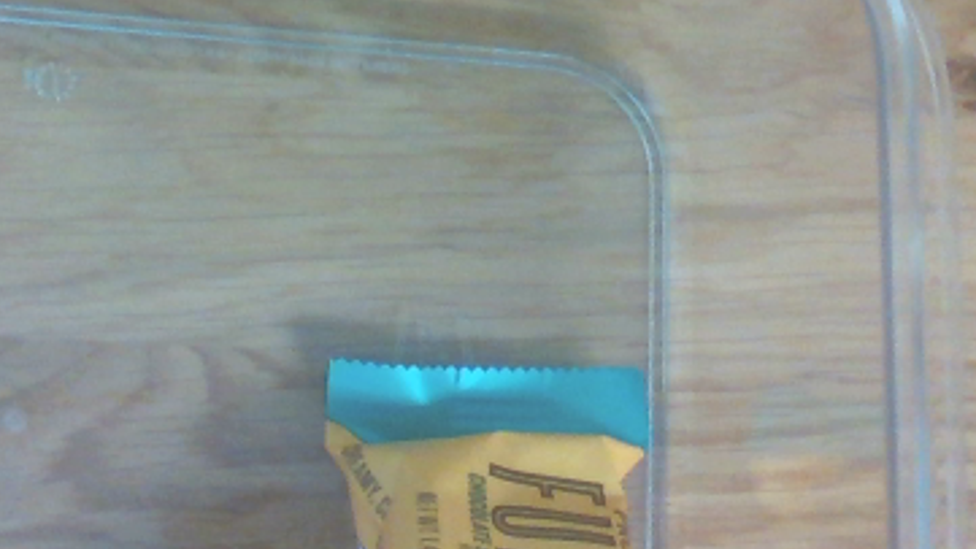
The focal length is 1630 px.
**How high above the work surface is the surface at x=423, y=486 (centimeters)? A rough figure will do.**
3

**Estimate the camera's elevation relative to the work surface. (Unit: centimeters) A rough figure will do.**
30

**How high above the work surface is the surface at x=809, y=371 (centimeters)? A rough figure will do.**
0

